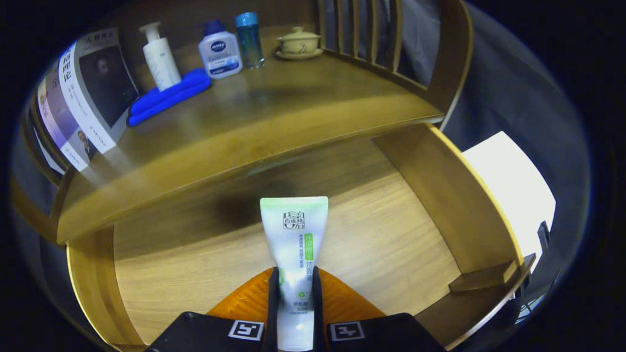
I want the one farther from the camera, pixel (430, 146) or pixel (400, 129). pixel (430, 146)
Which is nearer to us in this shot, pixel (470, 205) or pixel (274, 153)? pixel (274, 153)
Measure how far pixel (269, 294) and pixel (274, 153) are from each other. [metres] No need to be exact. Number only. 0.11
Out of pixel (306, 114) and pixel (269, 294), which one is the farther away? pixel (306, 114)
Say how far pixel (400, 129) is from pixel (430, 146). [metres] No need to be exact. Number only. 0.07
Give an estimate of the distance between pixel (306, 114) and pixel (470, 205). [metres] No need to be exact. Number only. 0.21
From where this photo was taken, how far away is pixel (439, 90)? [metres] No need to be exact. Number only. 0.17
